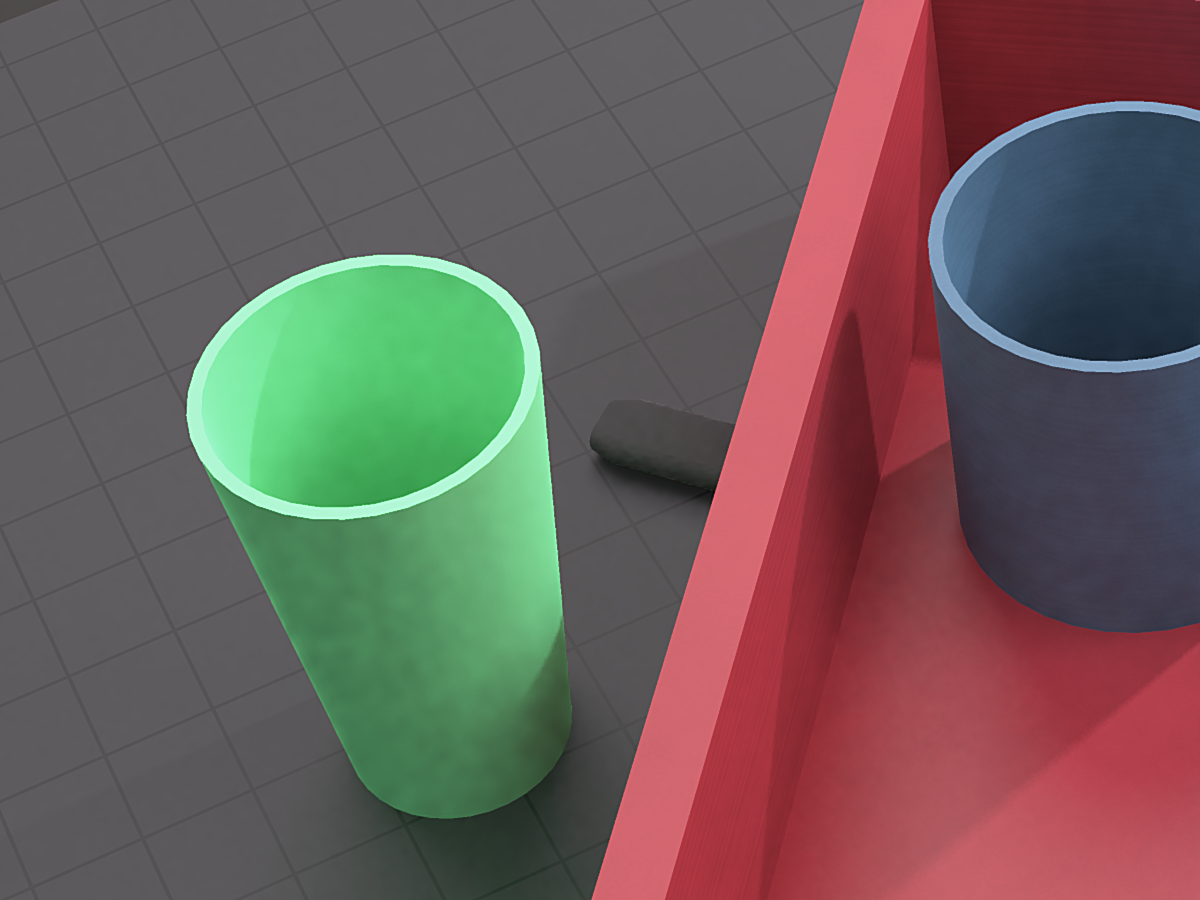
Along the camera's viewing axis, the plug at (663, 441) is 882 millimetres out.
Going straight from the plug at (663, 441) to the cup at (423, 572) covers 139 millimetres.
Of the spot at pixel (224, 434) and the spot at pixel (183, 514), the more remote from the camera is the spot at pixel (183, 514).
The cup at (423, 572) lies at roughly 754 millimetres from the camera.
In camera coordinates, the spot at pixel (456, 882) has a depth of 816 millimetres.
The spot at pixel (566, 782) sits 830 millimetres from the camera.
